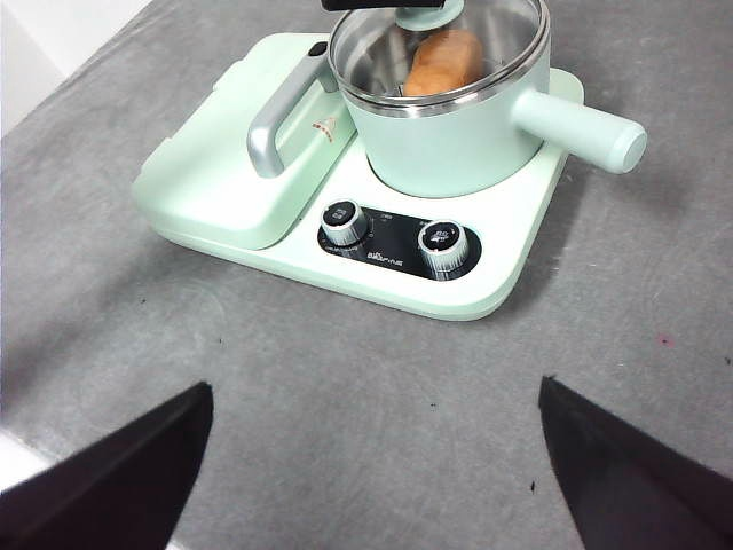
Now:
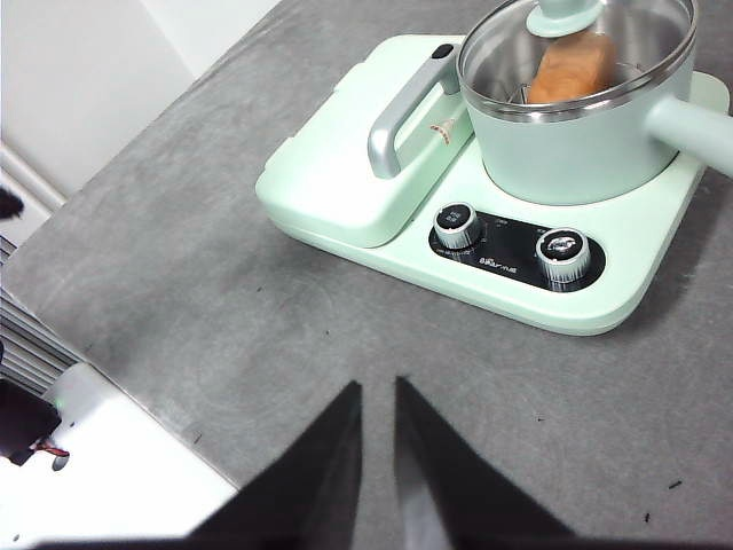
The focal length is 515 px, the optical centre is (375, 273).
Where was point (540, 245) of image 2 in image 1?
[421, 237]
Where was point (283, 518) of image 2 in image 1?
on the gripper
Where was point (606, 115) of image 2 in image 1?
[476, 108]
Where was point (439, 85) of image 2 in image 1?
[317, 83]
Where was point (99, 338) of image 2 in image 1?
out of view
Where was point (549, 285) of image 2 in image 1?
[433, 275]
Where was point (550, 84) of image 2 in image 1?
[423, 80]
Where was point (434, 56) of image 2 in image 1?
[310, 54]
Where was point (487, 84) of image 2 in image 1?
[366, 83]
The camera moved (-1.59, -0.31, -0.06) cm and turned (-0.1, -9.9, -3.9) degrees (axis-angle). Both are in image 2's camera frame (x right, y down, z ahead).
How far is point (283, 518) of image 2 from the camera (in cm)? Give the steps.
Same point in image 1: it moves with the camera, so can't triangulate
Depth ~ 7.0 cm
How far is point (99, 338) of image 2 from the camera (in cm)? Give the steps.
Same point in image 1: out of view, so can't triangulate
Depth ~ 59.0 cm
